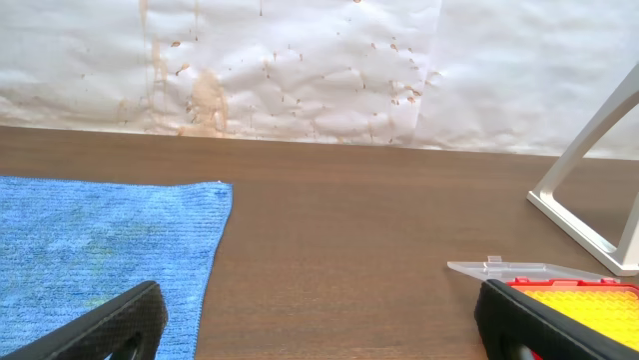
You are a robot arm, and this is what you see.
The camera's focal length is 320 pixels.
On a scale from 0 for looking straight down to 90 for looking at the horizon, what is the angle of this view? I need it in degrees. 60 degrees
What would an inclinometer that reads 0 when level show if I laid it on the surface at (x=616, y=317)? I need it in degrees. 7 degrees
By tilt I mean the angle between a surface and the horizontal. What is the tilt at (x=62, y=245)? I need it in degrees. 1 degree
